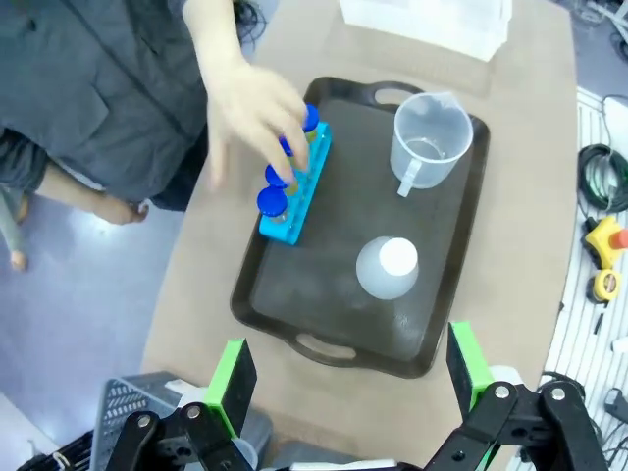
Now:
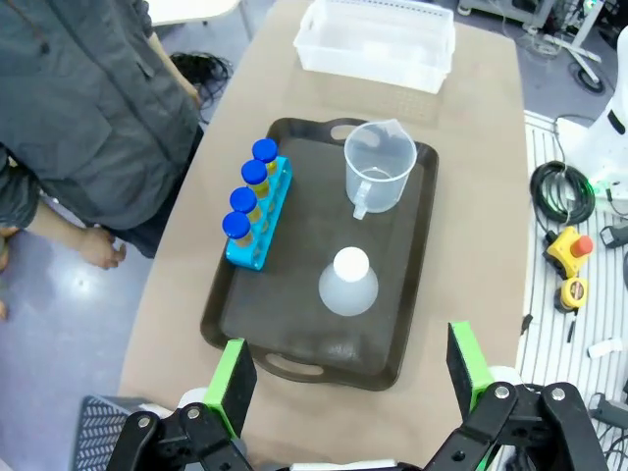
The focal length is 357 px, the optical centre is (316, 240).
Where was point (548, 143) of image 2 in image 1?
[594, 123]
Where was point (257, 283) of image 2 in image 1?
[291, 257]
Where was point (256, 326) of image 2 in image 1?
[288, 304]
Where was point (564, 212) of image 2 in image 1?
[605, 199]
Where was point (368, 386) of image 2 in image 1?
[400, 372]
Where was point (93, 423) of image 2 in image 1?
[118, 402]
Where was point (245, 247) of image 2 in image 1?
[280, 224]
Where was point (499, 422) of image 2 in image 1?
on the gripper
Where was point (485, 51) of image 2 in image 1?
[539, 19]
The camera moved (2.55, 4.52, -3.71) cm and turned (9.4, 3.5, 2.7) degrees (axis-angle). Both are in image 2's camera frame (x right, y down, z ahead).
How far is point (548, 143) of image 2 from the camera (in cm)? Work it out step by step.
Match in image 1: (594, 123)
Lens distortion: too large to triangulate
Estimated depth ≈ 72.1 cm
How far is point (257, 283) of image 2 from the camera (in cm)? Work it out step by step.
Match in image 1: (291, 257)
Lens distortion: small
Corrected for the turn = (291, 257) rotated by (-9.4, -3.5, -2.7) degrees = (270, 319)
Shift in y = 319 - 283 = 36 px
Pixels from centre = 319 - 240 = 79 px
Depth = (focal length * move down - pixels from centre * move ahead) / shift = (357 * 4.52 - 79 * (-3.71)) / 36 = (1613.64 - (-293.09)) / 36 = 1906.73 / 36 = 53.0 cm
